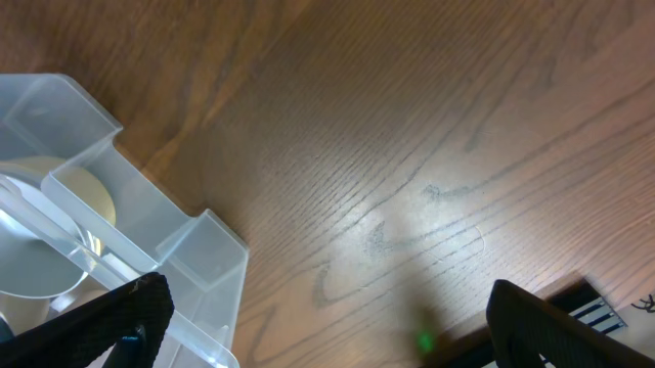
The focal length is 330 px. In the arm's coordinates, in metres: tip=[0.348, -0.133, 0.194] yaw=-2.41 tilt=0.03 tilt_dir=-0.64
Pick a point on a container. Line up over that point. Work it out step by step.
Container: pixel (57, 126)
Going straight down, the gripper lands at: (327, 129)
Error right in the image ≈ -0.235 m
Error up in the image ≈ 0.001 m
Image right, in the arm's axes = (cos(yaw), sin(yaw)) = (cos(-2.41), sin(-2.41)) = (-0.744, -0.668)
Image up, in the arm's axes = (-sin(yaw), cos(yaw)) = (0.668, -0.744)
Move = error right * image right + error up * image up = -0.235 * (-0.744, -0.668) + 0.001 * (0.668, -0.744) = (0.176, 0.156) m
Goal = tip + move = (0.348, -0.133) + (0.176, 0.156) = (0.524, 0.023) m
Distance to move = sqrt(0.176^2 + 0.156^2) = 0.235 m
Lined up to begin with (within 0.02 m)? 0.235 >= 0.02, so no
